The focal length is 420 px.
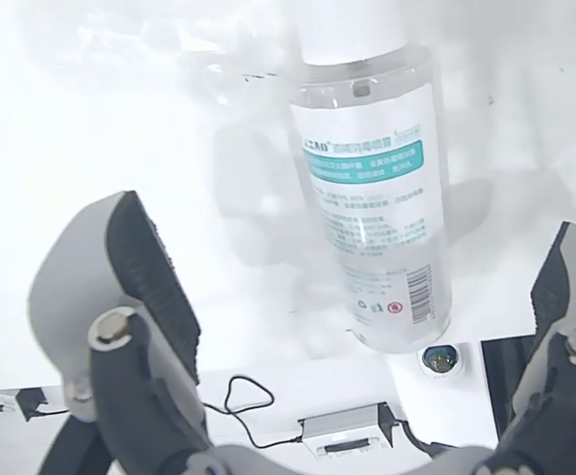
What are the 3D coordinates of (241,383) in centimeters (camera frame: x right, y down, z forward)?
(-12.7, 40.4, 121.2)

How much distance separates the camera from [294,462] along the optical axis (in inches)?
53.91

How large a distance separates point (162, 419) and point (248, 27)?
0.346 feet

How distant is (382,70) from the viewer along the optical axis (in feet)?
0.318

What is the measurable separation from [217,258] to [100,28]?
9.2cm

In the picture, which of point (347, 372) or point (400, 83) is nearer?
point (400, 83)

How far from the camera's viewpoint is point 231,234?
17.0 centimetres

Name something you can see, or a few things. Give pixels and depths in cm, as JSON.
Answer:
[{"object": "spray bottle", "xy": [371, 200], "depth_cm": 10.7}]

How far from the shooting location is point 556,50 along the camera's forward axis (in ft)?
0.360

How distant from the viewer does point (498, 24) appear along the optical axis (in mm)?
109

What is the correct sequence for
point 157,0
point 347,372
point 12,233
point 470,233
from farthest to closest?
point 347,372
point 12,233
point 470,233
point 157,0

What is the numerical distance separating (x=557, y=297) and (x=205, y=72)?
12.2cm

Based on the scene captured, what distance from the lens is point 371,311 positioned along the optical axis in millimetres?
131

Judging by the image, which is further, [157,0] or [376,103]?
[157,0]

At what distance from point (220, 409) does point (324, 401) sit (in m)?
0.305

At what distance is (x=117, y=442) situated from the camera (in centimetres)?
7.6

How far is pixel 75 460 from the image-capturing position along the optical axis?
0.085 m

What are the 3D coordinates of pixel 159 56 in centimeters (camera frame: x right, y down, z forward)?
(-4.0, -5.7, 13.3)
